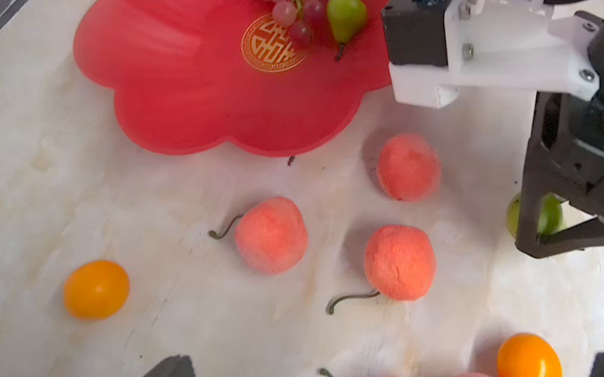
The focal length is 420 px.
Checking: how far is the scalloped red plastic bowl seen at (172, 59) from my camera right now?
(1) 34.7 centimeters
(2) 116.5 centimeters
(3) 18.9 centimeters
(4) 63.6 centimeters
1
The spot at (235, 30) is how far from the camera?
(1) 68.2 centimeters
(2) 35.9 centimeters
2
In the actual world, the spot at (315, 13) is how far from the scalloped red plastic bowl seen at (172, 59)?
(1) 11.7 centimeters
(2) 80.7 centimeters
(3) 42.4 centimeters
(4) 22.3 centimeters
1
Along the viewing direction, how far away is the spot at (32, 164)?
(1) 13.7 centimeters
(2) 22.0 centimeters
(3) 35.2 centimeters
3
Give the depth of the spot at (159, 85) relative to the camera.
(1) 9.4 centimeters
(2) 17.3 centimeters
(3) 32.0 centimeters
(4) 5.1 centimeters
3
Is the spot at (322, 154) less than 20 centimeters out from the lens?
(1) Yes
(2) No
2
